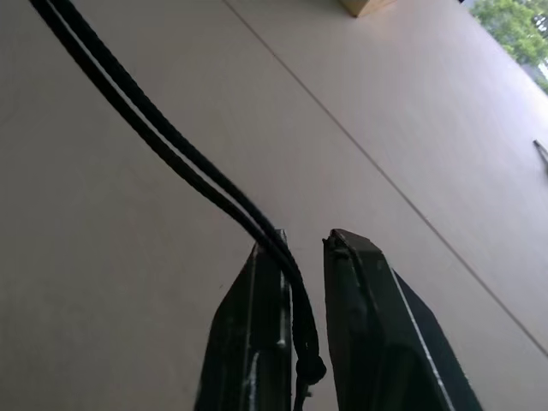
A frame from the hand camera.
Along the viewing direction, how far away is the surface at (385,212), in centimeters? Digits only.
20.5
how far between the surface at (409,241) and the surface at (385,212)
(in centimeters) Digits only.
2.2
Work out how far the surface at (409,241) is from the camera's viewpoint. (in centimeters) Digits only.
20.2
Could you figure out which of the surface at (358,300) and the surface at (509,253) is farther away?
surface at (509,253)
